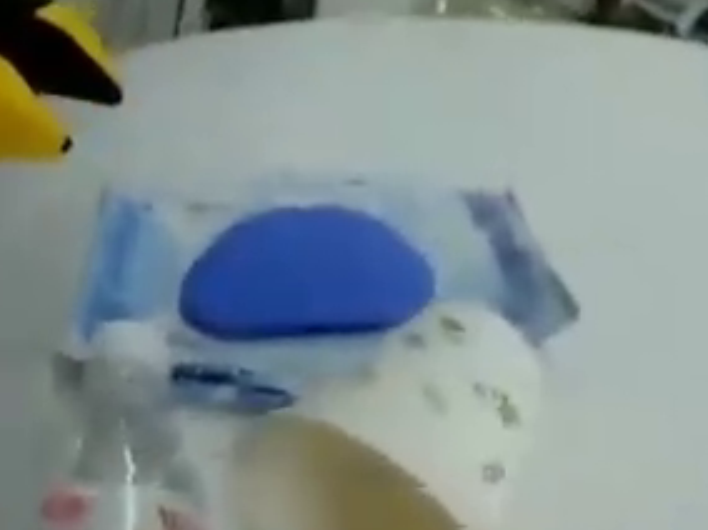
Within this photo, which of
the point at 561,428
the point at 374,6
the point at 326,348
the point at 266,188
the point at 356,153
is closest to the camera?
the point at 561,428

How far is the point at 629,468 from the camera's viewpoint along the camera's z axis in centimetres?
17.5

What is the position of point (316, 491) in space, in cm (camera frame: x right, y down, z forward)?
(-1.1, 5.5, 12.4)

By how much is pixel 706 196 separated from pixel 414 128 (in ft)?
0.740

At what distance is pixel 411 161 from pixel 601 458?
0.214m

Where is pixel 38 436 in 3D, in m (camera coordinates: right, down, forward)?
(-0.132, 0.063, 0.181)

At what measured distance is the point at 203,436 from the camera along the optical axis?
186mm

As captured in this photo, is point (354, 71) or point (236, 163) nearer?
point (236, 163)

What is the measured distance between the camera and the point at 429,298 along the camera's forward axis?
0.745 feet

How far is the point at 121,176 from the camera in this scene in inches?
12.20

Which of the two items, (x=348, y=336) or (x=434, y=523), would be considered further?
(x=348, y=336)

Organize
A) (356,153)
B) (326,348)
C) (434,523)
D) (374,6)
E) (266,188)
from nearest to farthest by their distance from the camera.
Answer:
(434,523), (326,348), (266,188), (356,153), (374,6)

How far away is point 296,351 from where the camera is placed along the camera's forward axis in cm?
21.2

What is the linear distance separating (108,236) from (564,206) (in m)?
0.254

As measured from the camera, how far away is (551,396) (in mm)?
201

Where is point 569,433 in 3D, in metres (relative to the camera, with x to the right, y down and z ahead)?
(0.083, 0.066, 0.188)

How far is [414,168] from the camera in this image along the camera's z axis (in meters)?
0.322

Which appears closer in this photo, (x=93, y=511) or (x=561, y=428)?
(x=93, y=511)

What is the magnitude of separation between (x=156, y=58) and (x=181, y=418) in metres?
0.386

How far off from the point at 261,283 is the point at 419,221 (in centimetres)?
8.6

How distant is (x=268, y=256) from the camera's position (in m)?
0.244

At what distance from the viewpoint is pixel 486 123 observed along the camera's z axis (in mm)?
376

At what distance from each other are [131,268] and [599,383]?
21.6 centimetres
